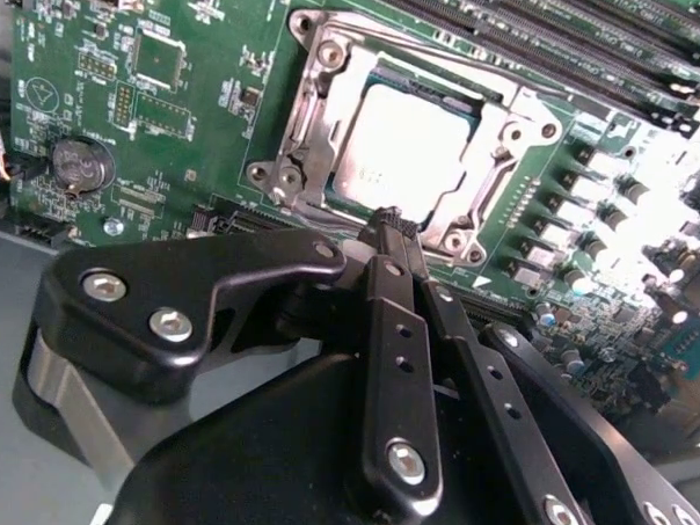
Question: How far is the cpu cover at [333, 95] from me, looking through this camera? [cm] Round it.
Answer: About 16 cm from the camera.

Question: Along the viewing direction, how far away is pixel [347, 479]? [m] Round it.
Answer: Around 0.06 m.

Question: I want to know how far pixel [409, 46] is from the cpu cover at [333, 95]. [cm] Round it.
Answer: It comes to 3 cm.

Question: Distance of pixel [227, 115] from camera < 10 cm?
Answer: no

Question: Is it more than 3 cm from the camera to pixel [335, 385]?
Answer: yes

